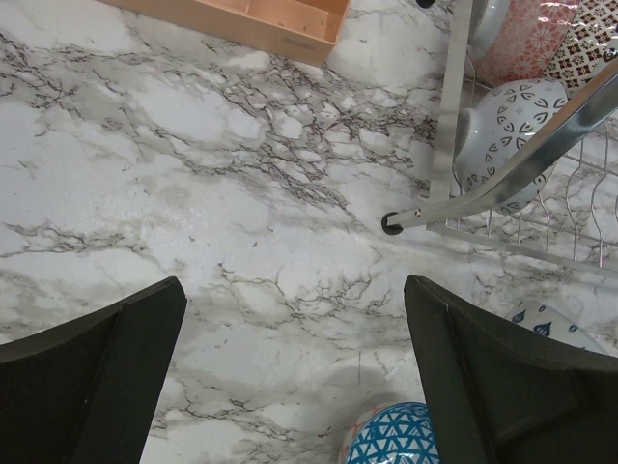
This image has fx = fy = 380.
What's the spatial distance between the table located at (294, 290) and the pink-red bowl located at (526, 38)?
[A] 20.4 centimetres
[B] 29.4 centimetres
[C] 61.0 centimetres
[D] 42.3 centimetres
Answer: [B] 29.4 centimetres
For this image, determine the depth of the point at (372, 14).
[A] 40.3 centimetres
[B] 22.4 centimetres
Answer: [A] 40.3 centimetres
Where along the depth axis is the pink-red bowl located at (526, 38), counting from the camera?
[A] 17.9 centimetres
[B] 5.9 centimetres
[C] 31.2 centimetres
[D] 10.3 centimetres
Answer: [C] 31.2 centimetres
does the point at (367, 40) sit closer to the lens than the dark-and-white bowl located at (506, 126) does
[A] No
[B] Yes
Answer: [A] No
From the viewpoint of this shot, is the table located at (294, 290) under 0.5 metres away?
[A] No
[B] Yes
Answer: [B] Yes
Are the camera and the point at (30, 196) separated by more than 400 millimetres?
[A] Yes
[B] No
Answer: [B] No
